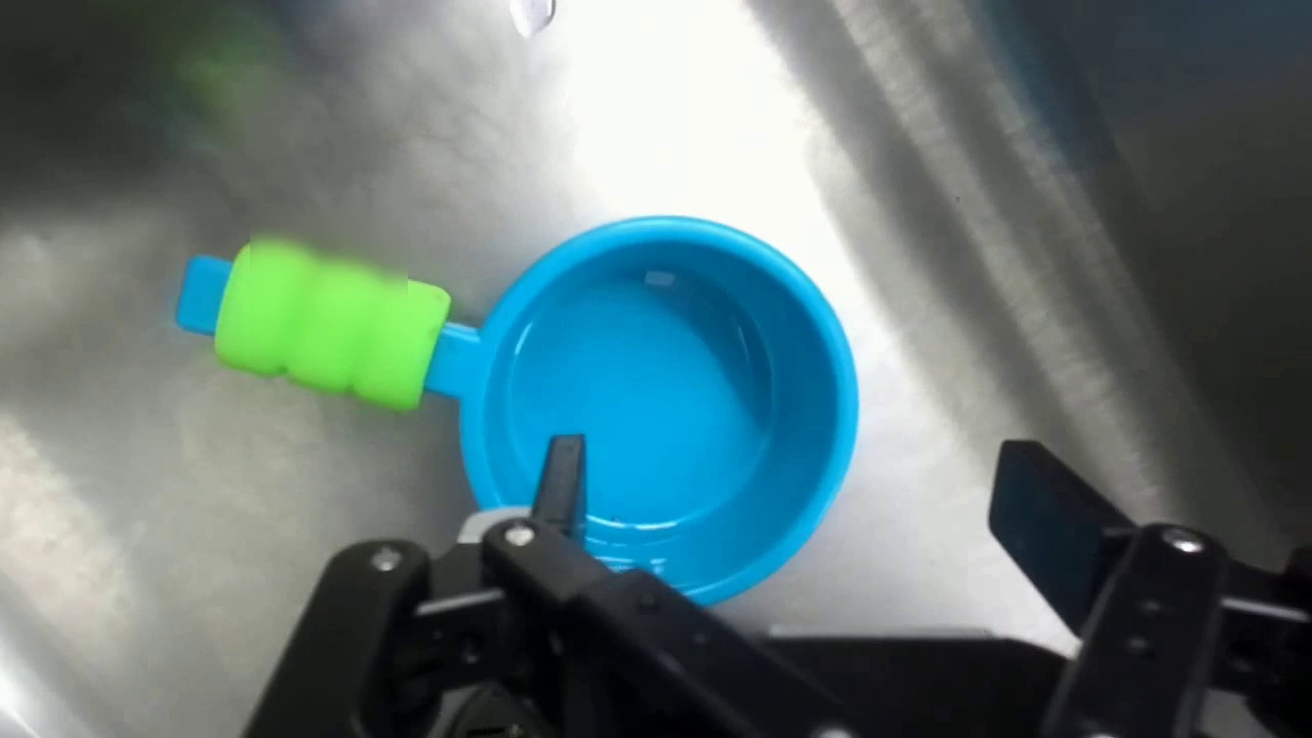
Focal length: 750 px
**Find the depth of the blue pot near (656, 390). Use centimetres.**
24.7cm.

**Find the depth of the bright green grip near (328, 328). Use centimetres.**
18.9cm.

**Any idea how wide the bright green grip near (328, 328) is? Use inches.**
1.4in.

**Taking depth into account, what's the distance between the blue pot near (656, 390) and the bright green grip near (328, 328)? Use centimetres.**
10.2cm.

